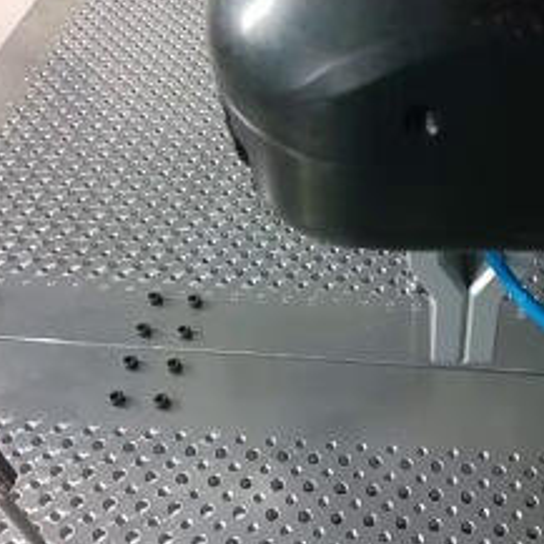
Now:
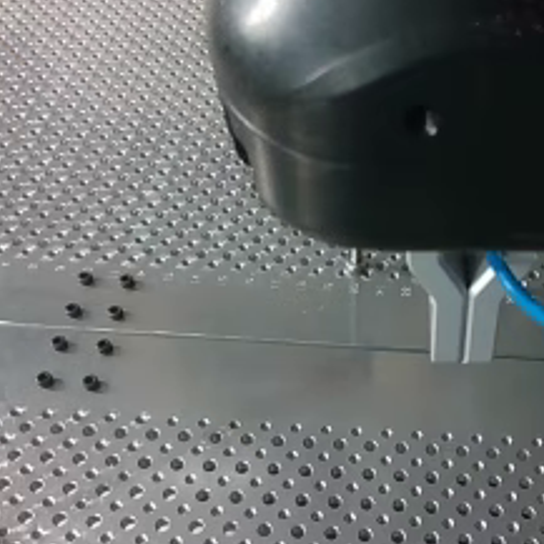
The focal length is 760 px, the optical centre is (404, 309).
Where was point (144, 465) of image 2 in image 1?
[214, 483]
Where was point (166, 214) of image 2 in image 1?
[231, 234]
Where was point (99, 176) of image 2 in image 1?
[166, 198]
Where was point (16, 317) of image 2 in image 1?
[88, 336]
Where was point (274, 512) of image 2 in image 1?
[342, 532]
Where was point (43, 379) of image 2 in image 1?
[115, 398]
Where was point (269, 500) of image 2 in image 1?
[336, 520]
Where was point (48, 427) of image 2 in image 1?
[121, 445]
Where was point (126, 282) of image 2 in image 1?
[194, 301]
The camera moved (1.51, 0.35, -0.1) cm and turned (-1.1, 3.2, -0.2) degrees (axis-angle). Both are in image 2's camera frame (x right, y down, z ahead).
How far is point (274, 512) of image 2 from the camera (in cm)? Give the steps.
In image 1: (342, 532)
Lens distortion: small
With the camera's turn undone = (342, 532) rotated by (1.1, -3.2, 0.2) degrees = (299, 517)
Shift in x = 299 - 274 = 25 px
Pixels from centre = 299 - 404 = -105 px
Depth = (focal length * move right - pixels from centre * move ahead) / shift = (760 * 1.51 - (-105) * (-0.1)) / 25 = (1147.6 - 10.5) / 25 = 1137.1 / 25 = 45.5 cm
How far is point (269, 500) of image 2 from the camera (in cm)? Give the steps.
In image 1: (336, 520)
Lens distortion: small
With the camera's turn undone = (336, 520) rotated by (1.1, -3.2, 0.2) degrees = (293, 505)
Shift in x = 293 - 269 = 24 px
Pixels from centre = 293 - 404 = -111 px
Depth = (focal length * move right - pixels from centre * move ahead) / shift = (760 * 1.51 - (-111) * (-0.1)) / 24 = (1147.6 - 11.1) / 24 = 1136.5 / 24 = 47.4 cm
